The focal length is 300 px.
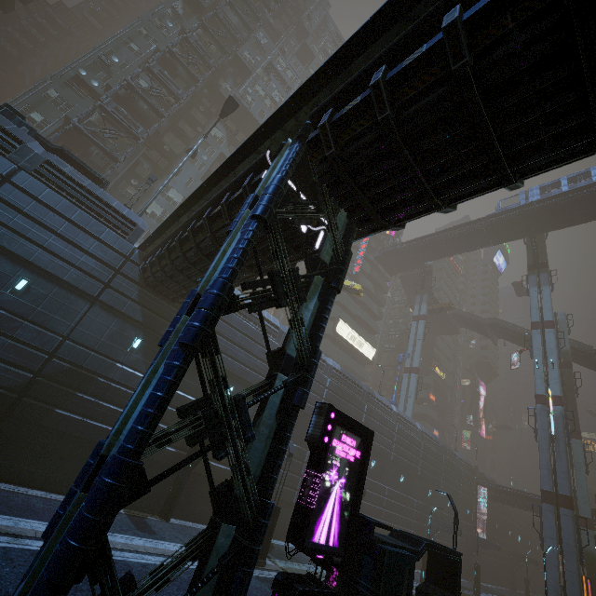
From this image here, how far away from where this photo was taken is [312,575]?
23.1ft

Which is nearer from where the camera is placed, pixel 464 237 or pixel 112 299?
pixel 112 299

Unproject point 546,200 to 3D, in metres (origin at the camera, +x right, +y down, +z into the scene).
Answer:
(30.97, -12.14, 37.19)

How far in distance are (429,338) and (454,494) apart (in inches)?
1278

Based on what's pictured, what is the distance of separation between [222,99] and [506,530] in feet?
260

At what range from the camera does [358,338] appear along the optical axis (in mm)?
47906

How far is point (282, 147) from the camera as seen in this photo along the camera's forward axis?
8414 millimetres

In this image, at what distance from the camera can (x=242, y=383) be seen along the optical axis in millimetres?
20672

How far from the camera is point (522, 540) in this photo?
176ft

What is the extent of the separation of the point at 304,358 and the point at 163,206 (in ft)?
108

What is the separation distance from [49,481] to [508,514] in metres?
66.2

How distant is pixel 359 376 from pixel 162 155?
4150 cm

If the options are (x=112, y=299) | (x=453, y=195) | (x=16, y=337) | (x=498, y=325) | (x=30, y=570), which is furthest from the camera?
(x=498, y=325)

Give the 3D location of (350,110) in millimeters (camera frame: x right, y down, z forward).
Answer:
(1084, -3867, 6141)

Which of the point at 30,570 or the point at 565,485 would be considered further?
the point at 565,485

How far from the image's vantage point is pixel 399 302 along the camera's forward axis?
227 feet

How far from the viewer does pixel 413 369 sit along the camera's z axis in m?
43.2

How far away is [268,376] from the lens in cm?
709

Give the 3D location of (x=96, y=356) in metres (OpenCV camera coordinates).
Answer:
(-10.22, 2.95, 15.10)

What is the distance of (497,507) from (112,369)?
6046 centimetres

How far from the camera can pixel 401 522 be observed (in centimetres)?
3003

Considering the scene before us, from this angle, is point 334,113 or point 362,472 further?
point 362,472

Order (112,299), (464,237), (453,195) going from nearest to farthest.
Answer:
(453,195)
(112,299)
(464,237)
